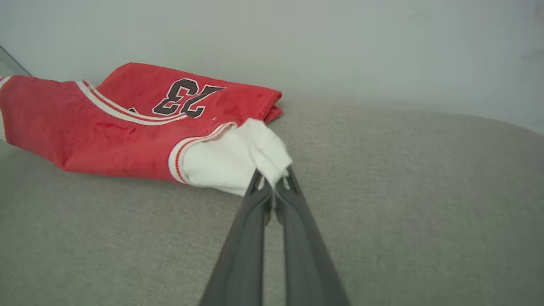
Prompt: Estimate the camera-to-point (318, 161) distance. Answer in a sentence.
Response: The z-distance from the camera to point (318, 161) is 9.6 in.

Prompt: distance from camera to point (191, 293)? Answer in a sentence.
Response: The distance between the lens and point (191, 293) is 6.5 in.

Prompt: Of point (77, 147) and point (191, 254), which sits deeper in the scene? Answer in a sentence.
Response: Of point (77, 147) and point (191, 254), the one sitting further away is point (77, 147).

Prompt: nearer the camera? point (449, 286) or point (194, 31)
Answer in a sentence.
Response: Between point (449, 286) and point (194, 31), the one closer to the camera is point (449, 286).

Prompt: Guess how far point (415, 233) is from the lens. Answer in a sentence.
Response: Point (415, 233) appears at a camera distance of 7.3 in.

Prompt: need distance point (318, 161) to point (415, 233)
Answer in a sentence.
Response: From point (318, 161) to point (415, 233) it is 4.5 in.

